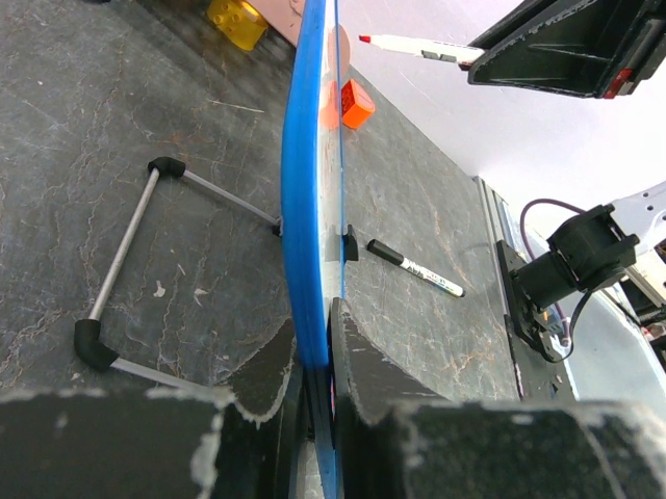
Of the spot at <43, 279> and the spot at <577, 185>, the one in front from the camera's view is the spot at <43, 279>.
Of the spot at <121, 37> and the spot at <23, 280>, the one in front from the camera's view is the spot at <23, 280>.
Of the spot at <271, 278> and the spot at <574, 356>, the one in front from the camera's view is the spot at <271, 278>.
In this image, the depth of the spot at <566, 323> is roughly 65 centimetres.
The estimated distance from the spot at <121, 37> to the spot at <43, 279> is 24 centimetres.
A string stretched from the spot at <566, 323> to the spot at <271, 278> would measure 52 centimetres.
